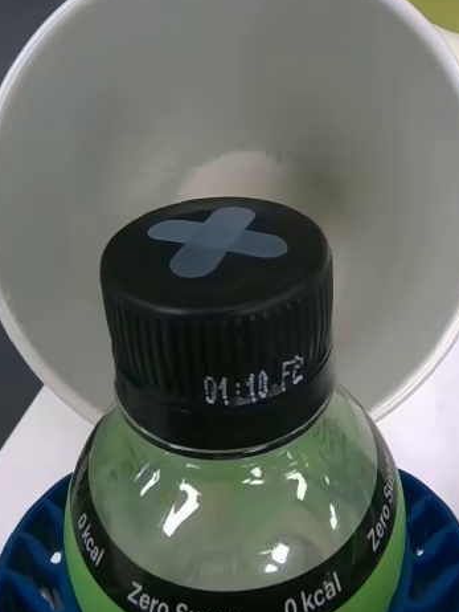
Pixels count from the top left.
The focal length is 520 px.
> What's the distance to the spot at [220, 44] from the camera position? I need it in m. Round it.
0.27 m
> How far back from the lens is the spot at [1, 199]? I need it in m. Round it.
0.22 m
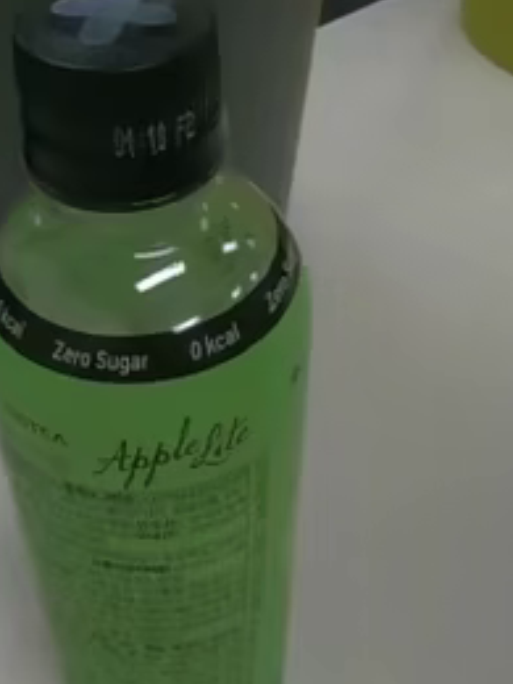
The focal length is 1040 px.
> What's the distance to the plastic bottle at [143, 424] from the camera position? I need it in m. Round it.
0.17 m
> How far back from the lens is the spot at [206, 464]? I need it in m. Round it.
0.18 m
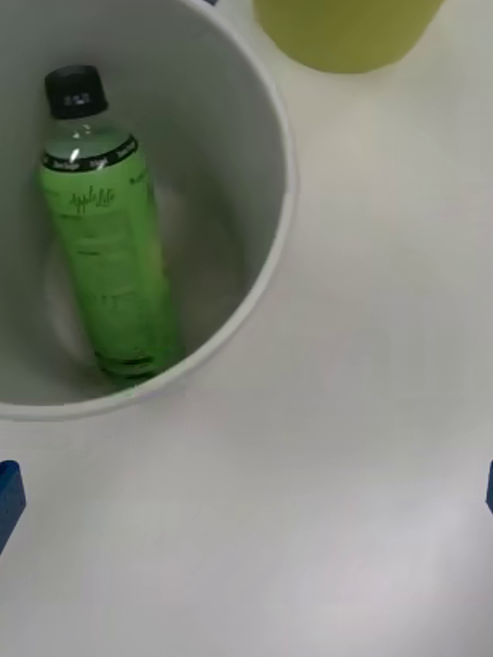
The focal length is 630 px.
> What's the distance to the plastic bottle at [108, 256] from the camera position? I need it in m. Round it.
0.37 m
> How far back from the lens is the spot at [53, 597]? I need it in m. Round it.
0.46 m
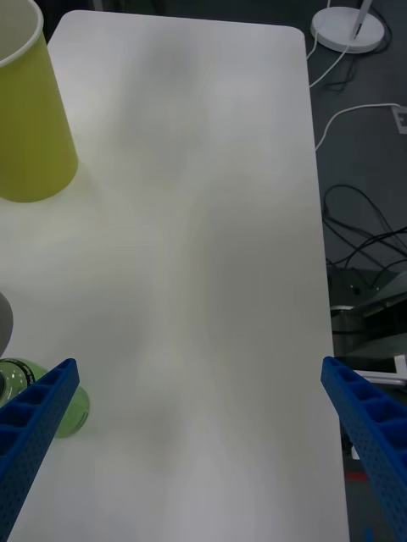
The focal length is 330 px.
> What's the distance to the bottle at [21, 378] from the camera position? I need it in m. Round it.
0.27 m
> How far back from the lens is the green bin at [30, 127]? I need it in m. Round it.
0.45 m
